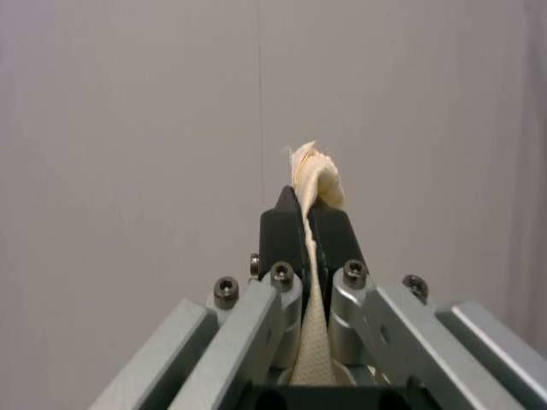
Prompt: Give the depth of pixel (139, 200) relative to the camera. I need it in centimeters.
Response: Roughly 49.5 cm

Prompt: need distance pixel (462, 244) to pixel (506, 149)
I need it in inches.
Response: Roughly 8.7 in

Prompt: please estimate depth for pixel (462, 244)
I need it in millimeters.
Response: Roughly 711 mm

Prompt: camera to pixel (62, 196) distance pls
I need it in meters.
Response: Roughly 0.461 m

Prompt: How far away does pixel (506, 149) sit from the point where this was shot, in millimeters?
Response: Roughly 716 mm

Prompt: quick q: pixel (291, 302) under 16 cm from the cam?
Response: Yep

